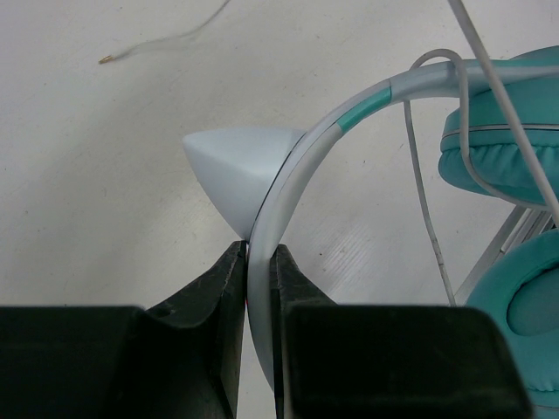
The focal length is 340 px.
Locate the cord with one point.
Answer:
(428, 219)

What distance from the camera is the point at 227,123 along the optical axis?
36.2cm

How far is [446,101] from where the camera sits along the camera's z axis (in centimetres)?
41.8

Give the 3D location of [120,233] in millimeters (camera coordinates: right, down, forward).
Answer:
(-146, 20, 327)

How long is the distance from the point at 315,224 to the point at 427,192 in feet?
0.466

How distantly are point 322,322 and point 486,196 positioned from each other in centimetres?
45.5

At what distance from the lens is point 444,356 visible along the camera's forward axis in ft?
0.105

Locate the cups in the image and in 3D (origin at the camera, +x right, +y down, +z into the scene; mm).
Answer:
(507,148), at (86, -23, 124)

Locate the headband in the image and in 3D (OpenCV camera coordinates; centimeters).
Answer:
(297, 167), at (0.9, -1.7, 12.5)

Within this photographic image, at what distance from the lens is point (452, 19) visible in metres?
0.438

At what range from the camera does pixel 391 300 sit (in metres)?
0.370

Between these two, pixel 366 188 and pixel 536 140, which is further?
pixel 366 188

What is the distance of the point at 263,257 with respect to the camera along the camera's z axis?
126 millimetres

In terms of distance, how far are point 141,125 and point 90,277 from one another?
15.6 centimetres

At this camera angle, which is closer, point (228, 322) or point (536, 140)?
point (228, 322)

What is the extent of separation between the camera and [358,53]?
0.405m

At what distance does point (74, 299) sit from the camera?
1.023 feet

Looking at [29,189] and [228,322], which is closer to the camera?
[228,322]

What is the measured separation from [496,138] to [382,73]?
0.316 meters

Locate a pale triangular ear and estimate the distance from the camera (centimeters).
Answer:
(237, 167), 13.3 centimeters

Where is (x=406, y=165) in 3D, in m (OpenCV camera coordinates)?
(0.155, -0.055, 0.396)
